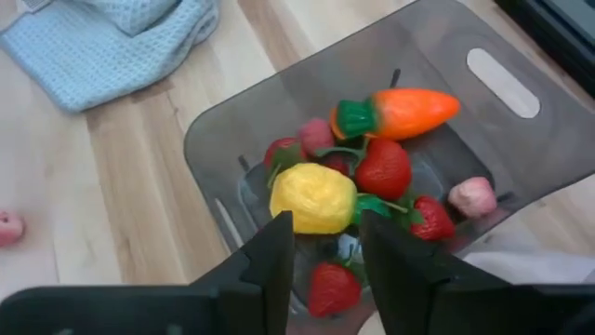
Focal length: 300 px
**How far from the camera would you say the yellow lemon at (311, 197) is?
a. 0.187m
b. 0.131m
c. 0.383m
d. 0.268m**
a

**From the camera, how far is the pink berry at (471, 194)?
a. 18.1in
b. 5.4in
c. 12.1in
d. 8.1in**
d

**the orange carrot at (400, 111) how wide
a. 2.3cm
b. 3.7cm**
b

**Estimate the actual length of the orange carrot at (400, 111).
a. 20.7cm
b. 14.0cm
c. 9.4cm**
c

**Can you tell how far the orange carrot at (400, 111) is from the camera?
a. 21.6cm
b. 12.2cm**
a

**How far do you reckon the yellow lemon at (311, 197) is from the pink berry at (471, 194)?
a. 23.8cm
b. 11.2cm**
b

